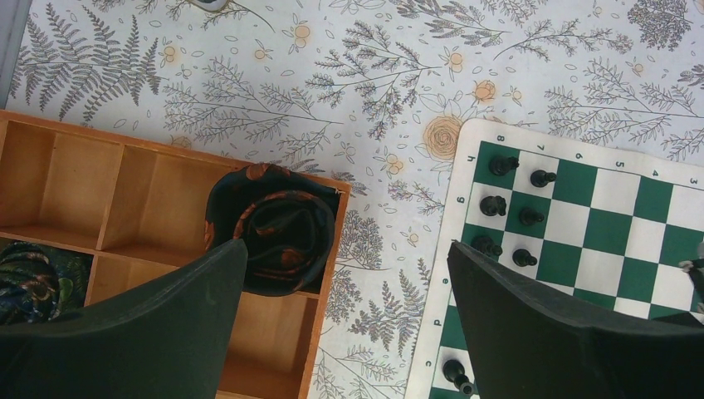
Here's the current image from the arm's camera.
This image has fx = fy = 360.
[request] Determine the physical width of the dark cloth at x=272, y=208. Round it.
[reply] 9 cm
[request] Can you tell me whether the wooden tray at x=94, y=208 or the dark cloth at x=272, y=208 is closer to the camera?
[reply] the dark cloth
